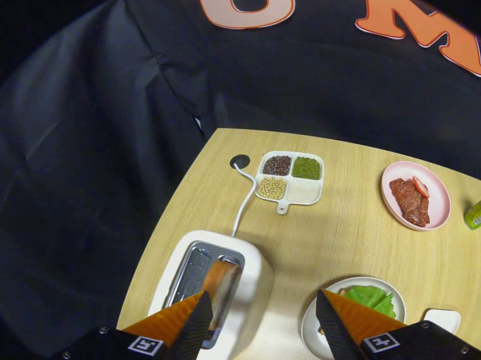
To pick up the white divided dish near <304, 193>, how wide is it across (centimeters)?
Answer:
Maybe 16.6 centimeters.
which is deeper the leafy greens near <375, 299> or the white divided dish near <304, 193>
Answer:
The white divided dish is farther.
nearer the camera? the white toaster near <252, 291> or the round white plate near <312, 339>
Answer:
It looks like the white toaster is nearer.
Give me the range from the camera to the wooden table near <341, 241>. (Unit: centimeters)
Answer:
Roughly 41.3 centimeters from the viewpoint.
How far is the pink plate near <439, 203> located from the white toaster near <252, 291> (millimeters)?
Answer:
About 529 millimeters.
